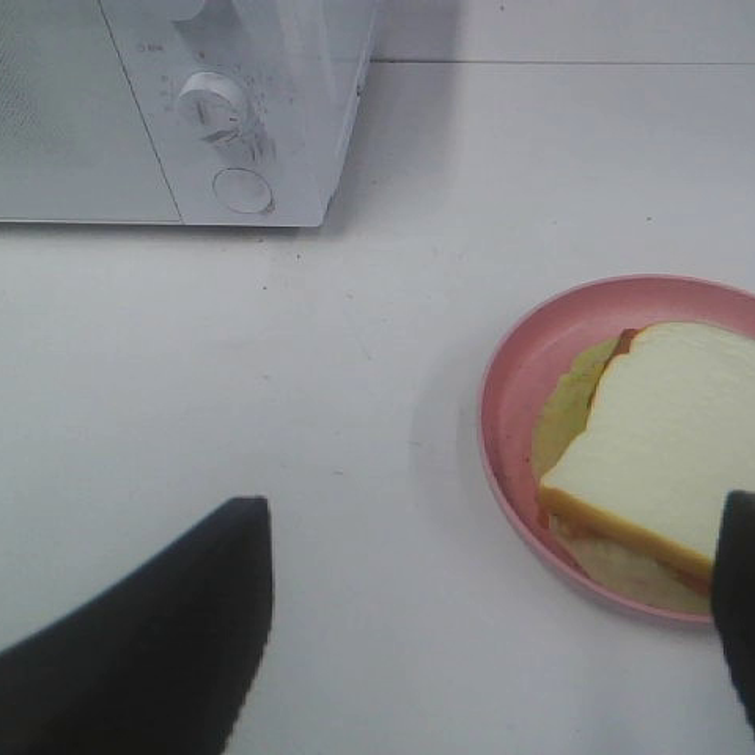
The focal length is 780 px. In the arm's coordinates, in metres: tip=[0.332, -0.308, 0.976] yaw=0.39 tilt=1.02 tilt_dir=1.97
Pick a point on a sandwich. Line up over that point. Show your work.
Sandwich: pixel (685, 442)
Spot straight below the gripper: below the picture
Gap right in the picture ≈ 0.094 m
Gap up in the picture ≈ 0.140 m
Picture right, in the arm's axes = (cos(yaw), sin(yaw)) = (cos(0.39), sin(0.39)) = (0.925, 0.380)
Picture up, in the arm's axes = (-sin(yaw), cos(yaw)) = (-0.380, 0.925)
Move = gap right × picture right + gap up × picture up = 0.094 × (0.925, 0.380) + 0.140 × (-0.380, 0.925) = (0.034, 0.165) m
Goal = tip + move = (0.332, -0.308) + (0.034, 0.165) = (0.366, -0.143) m
Length of the move = √(0.034² + 0.165²) = 0.168 m
Lined up before the move (within 0.02 m)? 0.168 ≥ 0.02, so no
